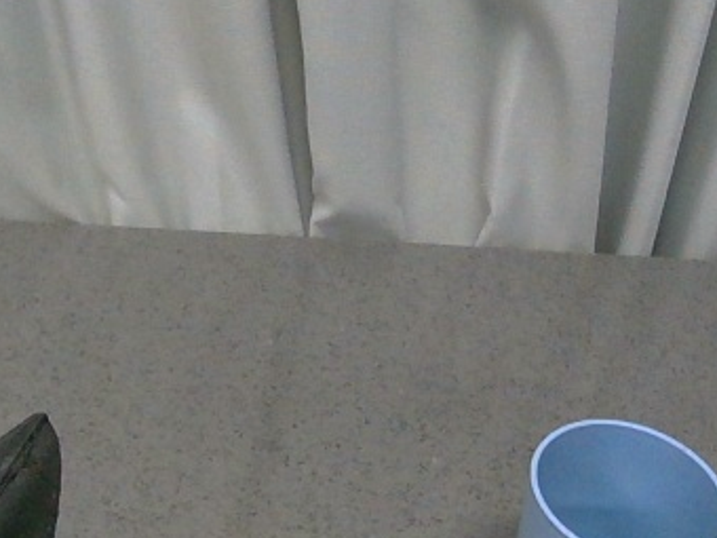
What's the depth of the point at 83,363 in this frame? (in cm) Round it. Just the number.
53
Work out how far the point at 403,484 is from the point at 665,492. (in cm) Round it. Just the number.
15
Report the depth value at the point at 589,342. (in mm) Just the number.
604
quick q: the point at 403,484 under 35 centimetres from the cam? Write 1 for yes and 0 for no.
0
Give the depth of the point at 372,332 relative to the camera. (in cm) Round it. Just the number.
59
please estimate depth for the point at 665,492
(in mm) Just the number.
361
